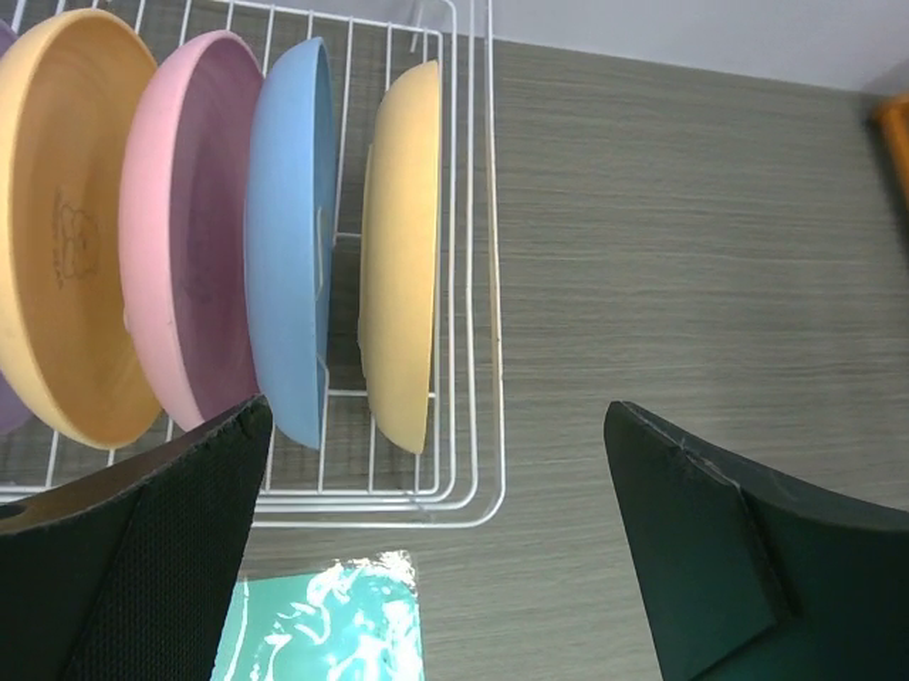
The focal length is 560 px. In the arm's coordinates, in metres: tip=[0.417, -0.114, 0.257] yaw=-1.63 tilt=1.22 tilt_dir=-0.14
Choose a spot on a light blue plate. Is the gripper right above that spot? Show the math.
Light blue plate: pixel (294, 145)
Going straight down, the gripper lands at: (367, 485)
Offset right in the picture ≈ -0.048 m
Offset up in the picture ≈ 0.098 m
Picture right, in the arm's axes = (cos(yaw), sin(yaw)) = (cos(-1.63), sin(-1.63)) = (-0.059, -0.998)
Picture up, in the arm's axes = (-sin(yaw), cos(yaw)) = (0.998, -0.059)
Move = offset right × picture right + offset up × picture up = -0.048 × (-0.059, -0.998) + 0.098 × (0.998, -0.059) = (0.101, 0.042) m
New position = tip + move = (0.417, -0.114) + (0.101, 0.042) = (0.518, -0.072) m
Length of the move = √(0.101² + 0.042²) = 0.109 m
Lined up (within 0.02 m)? 0.109 ≥ 0.02, so no
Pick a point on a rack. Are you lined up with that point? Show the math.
Rack: pixel (355, 483)
Going straight down, the gripper lands at: (367, 485)
Offset right in the picture ≈ -0.007 m
Offset up in the picture ≈ 0.002 m
Picture right, in the arm's axes = (cos(yaw), sin(yaw)) = (cos(-1.63), sin(-1.63)) = (-0.059, -0.998)
Picture up, in the arm's axes = (-sin(yaw), cos(yaw)) = (0.998, -0.059)
Move = offset right × picture right + offset up × picture up = -0.007 × (-0.059, -0.998) + 0.002 × (0.998, -0.059) = (0.002, 0.007) m
New position = tip + move = (0.417, -0.114) + (0.002, 0.007) = (0.419, -0.107) m
Length of the move = √(0.002² + 0.007²) = 0.007 m
Lined up (within 0.02 m)? 0.007 < 0.02, so yes
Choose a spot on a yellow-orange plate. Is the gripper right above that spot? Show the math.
Yellow-orange plate: pixel (74, 77)
Going straight down, the gripper lands at: (367, 485)
Offset right in the picture ≈ -0.146 m
Offset up in the picture ≈ 0.155 m
Picture right, in the arm's axes = (cos(yaw), sin(yaw)) = (cos(-1.63), sin(-1.63)) = (-0.059, -0.998)
Picture up, in the arm's axes = (-sin(yaw), cos(yaw)) = (0.998, -0.059)
Move = offset right × picture right + offset up × picture up = -0.146 × (-0.059, -0.998) + 0.155 × (0.998, -0.059) = (0.163, 0.137) m
New position = tip + move = (0.417, -0.114) + (0.163, 0.137) = (0.580, 0.023) m
Length of the move = √(0.163² + 0.137²) = 0.213 m
Lined up (within 0.02 m)? 0.213 ≥ 0.02, so no
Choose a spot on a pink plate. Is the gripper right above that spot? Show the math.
Pink plate: pixel (222, 81)
Going straight down, the gripper lands at: (367, 485)
Offset right in the picture ≈ -0.092 m
Offset up in the picture ≈ 0.178 m
Picture right, in the arm's axes = (cos(yaw), sin(yaw)) = (cos(-1.63), sin(-1.63)) = (-0.059, -0.998)
Picture up, in the arm's axes = (-sin(yaw), cos(yaw)) = (0.998, -0.059)
Move = offset right × picture right + offset up × picture up = -0.092 × (-0.059, -0.998) + 0.178 × (0.998, -0.059) = (0.183, 0.081) m
New position = tip + move = (0.417, -0.114) + (0.183, 0.081) = (0.600, -0.033) m
Length of the move = √(0.183² + 0.081²) = 0.200 m
Lined up (within 0.02 m)? 0.200 ≥ 0.02, so no
